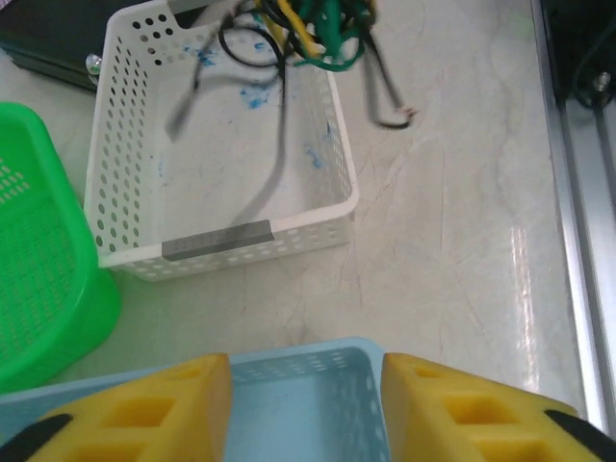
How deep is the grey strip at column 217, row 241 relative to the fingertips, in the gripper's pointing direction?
0.165 m

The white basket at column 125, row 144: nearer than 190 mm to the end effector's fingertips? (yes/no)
no

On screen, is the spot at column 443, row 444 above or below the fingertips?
below

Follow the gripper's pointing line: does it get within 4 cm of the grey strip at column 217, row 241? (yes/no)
no

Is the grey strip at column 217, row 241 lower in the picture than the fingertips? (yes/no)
no

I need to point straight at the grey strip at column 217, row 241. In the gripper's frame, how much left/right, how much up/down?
left by 0.059 m, down by 0.048 m

